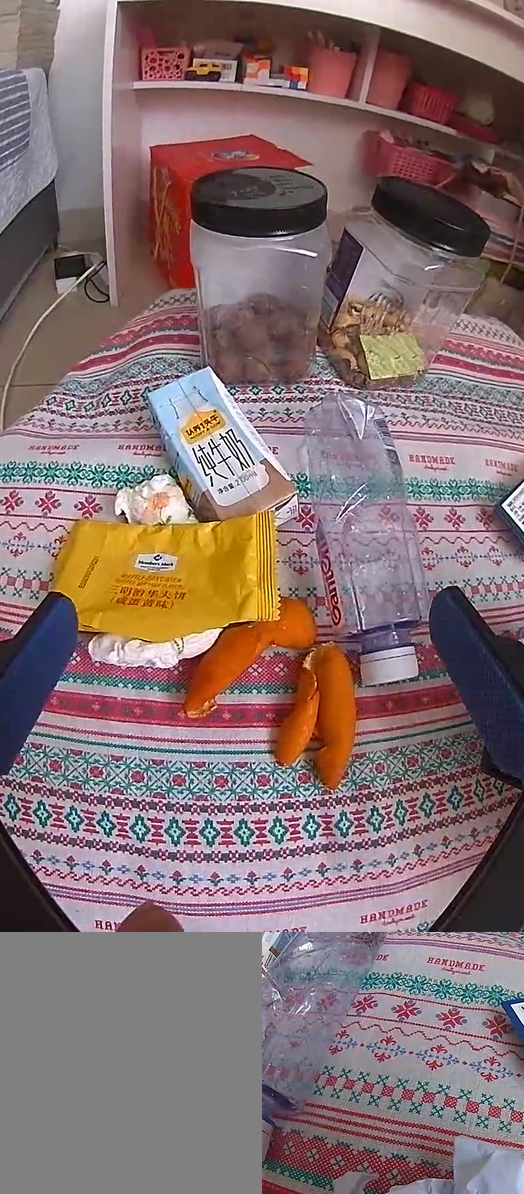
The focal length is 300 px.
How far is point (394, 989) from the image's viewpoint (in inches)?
7.79

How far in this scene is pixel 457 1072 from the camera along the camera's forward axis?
0.154 m

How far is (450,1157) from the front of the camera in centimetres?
12.8

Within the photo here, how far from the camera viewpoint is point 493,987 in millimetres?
185

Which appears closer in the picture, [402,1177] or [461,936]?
[402,1177]

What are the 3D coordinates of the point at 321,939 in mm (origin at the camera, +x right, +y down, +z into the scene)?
(-50, -79, 178)

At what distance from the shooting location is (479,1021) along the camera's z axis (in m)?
0.173

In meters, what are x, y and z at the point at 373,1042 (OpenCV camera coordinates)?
(-0.011, -0.012, 0.176)

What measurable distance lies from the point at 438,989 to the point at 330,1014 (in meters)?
0.071

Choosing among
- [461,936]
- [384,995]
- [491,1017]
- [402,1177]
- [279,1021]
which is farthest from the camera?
[461,936]

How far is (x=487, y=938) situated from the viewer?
21.7 centimetres

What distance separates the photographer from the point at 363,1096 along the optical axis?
0.156 meters

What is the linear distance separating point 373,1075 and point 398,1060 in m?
0.016

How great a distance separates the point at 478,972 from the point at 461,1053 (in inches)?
2.75

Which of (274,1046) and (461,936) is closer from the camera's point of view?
(274,1046)

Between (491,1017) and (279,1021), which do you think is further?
(491,1017)

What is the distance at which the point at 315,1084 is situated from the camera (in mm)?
165

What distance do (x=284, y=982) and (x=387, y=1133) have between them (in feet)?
0.340

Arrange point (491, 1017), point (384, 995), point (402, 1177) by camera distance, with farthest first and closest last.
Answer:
point (384, 995)
point (491, 1017)
point (402, 1177)

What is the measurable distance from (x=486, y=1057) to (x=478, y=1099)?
28mm

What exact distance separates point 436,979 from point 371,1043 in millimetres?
65

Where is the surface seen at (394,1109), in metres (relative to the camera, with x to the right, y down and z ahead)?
(0.001, 0.023, 0.148)

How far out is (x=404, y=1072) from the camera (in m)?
0.160
